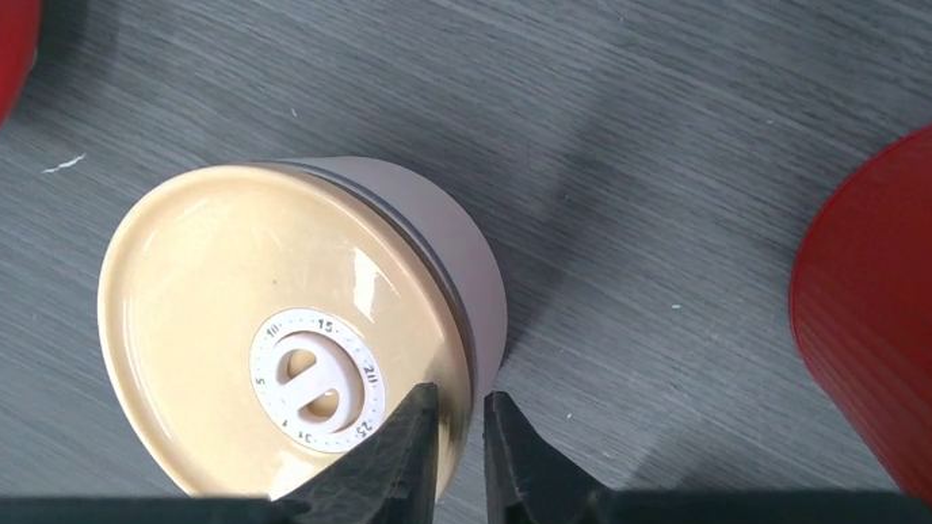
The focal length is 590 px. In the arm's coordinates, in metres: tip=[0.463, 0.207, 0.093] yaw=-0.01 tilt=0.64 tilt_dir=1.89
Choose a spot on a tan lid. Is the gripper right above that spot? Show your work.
Tan lid: at (247, 253)
Where the gripper would land: (458, 402)
Offset right in the image: about -0.056 m
Offset up in the image: about 0.036 m
Image right, in the arm's axes = (cos(yaw), sin(yaw)) = (cos(-0.01), sin(-0.01)) = (1.000, -0.010)
Image up, in the arm's axes = (-sin(yaw), cos(yaw)) = (0.010, 1.000)
Move = offset right * image right + offset up * image up = -0.056 * (1.000, -0.010) + 0.036 * (0.010, 1.000) = (-0.056, 0.037) m
Goal = tip + move = (0.463, 0.207) + (-0.056, 0.037) = (0.407, 0.244) m
Length of the move = sqrt((-0.056)^2 + 0.037^2) = 0.067 m
Lined up (within 0.02 m)? 0.067 >= 0.02, so no
